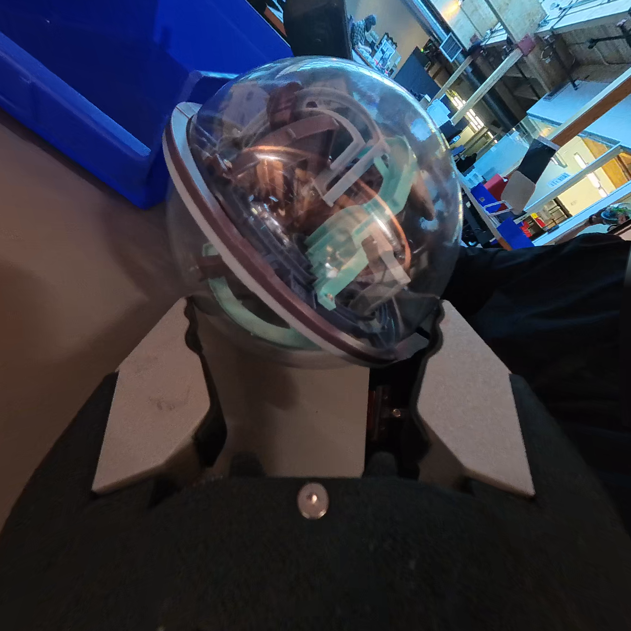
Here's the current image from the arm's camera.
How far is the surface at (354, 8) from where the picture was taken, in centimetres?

About 477.5 cm

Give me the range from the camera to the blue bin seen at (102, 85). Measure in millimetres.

About 238 mm

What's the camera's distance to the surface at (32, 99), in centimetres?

About 14.1 cm

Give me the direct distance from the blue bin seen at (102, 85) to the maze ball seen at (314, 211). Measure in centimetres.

About 29.0 cm

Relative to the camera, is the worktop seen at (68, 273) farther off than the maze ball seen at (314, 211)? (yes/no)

Yes

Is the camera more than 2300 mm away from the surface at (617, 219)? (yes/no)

Yes

